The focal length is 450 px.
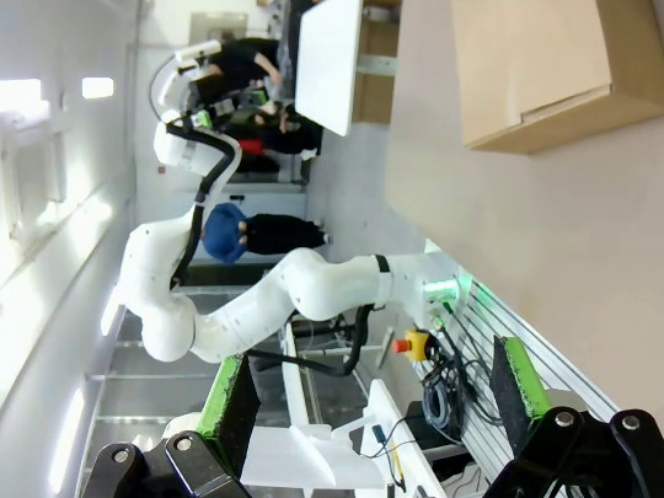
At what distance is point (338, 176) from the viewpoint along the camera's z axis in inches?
172.93

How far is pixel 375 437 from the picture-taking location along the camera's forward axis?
1.142m

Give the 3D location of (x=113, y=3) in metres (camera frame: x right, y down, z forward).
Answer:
(-2.201, -2.440, 3.626)

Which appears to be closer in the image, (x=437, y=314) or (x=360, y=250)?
(x=437, y=314)

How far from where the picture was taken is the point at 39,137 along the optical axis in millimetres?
2486

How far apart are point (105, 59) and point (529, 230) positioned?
434.4cm

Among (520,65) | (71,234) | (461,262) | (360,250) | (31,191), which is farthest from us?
(360,250)

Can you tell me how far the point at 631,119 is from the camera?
0.374m

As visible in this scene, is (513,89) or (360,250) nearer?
(513,89)

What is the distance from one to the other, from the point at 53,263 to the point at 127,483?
318.6 centimetres

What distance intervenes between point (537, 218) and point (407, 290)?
454mm

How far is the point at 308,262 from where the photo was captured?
95.0cm

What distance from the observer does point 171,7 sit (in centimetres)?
452.1

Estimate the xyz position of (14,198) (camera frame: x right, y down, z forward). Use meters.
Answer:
(-1.874, -0.298, 2.161)

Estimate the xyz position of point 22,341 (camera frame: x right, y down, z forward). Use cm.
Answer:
(-180.8, 52.7, 213.7)

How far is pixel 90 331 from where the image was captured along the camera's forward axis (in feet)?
11.360

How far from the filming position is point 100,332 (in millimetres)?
3751

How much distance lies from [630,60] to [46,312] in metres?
3.099

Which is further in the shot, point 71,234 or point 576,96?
point 71,234

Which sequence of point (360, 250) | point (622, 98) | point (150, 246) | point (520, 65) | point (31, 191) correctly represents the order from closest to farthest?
1. point (622, 98)
2. point (520, 65)
3. point (150, 246)
4. point (31, 191)
5. point (360, 250)

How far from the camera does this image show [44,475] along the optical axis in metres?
2.173

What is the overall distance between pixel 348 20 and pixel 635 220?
144.3cm

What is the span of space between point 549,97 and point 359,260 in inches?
24.78
